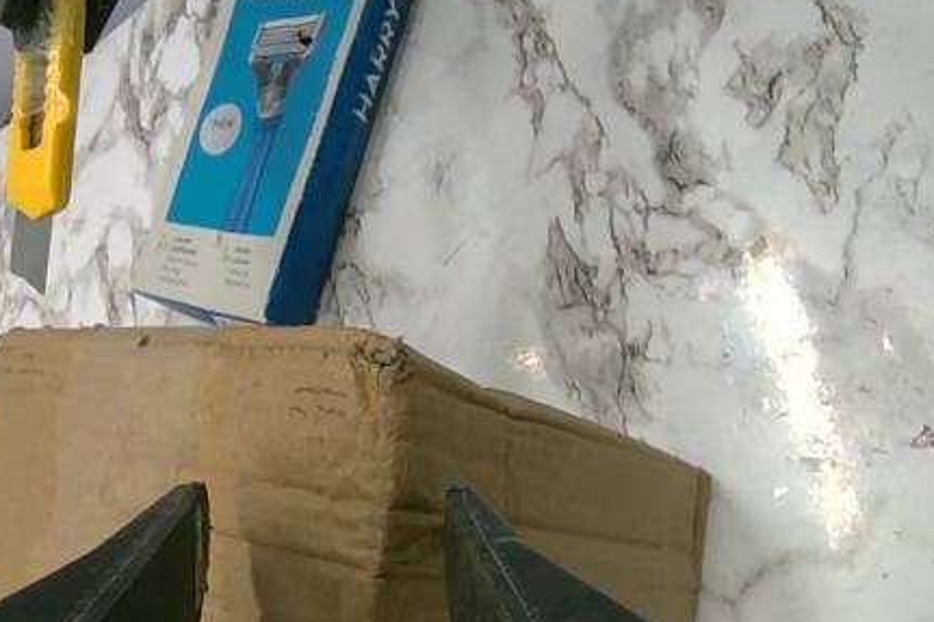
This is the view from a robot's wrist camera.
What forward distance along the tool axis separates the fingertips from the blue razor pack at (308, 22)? 335 millimetres
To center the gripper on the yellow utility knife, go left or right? left
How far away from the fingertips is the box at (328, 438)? 12 millimetres
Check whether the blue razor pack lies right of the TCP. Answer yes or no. no
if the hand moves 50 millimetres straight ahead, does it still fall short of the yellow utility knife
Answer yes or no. yes
